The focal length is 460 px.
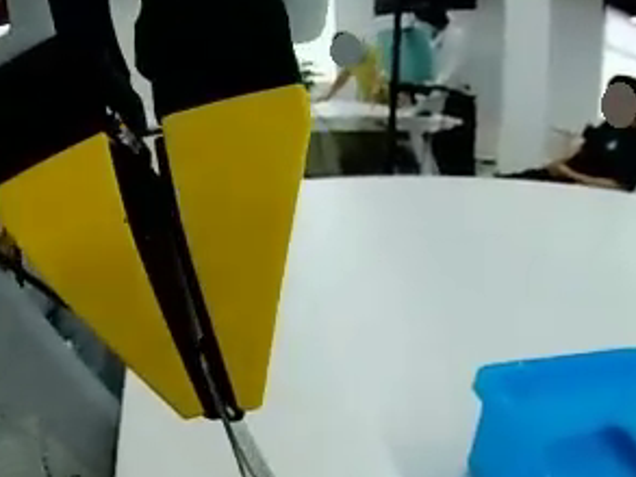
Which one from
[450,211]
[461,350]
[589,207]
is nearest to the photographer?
[461,350]

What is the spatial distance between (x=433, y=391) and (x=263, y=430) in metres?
0.097

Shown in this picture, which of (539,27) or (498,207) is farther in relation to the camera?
(539,27)

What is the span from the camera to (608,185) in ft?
5.494

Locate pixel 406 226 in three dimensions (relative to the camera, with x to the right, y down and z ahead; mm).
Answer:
(98, -16, 511)

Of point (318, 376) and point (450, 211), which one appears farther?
point (450, 211)

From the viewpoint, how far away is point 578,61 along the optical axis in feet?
10.540

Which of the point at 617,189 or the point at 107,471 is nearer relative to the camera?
the point at 107,471

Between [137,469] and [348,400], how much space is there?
0.380ft

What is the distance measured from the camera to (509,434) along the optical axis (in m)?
0.149

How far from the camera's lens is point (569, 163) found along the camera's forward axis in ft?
6.236

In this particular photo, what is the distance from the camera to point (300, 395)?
0.778ft

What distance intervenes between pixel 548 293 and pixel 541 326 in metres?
0.065

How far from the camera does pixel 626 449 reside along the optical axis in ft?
0.600

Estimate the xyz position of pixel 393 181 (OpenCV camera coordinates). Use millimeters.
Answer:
(119, -95, 730)

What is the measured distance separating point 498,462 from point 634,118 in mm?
2011

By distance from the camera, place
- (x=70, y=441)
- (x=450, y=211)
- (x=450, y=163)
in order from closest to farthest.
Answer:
(x=70, y=441)
(x=450, y=211)
(x=450, y=163)

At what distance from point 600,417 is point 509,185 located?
634mm

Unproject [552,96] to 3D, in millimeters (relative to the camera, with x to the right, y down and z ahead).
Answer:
(1836, -1273, 3282)

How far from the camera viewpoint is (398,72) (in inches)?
68.85

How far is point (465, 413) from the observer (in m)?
0.222

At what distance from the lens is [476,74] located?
411.4 cm
